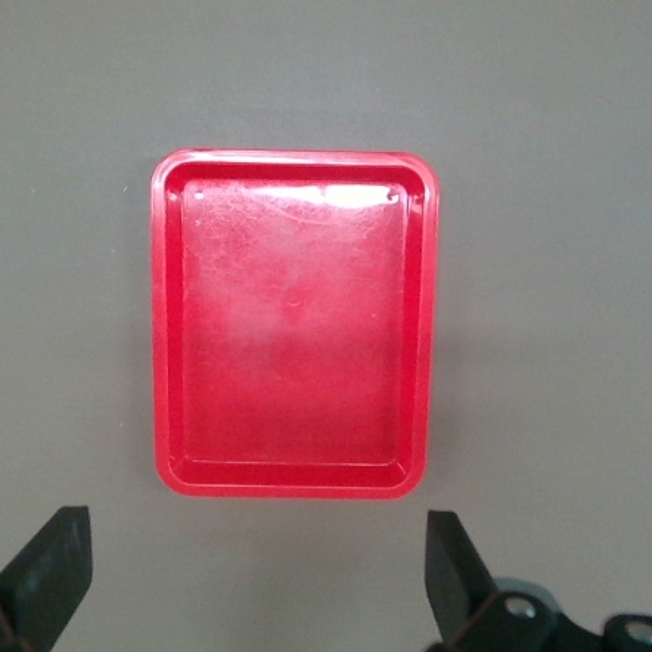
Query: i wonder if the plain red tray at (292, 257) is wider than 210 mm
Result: yes
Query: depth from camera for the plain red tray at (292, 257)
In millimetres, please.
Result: 556
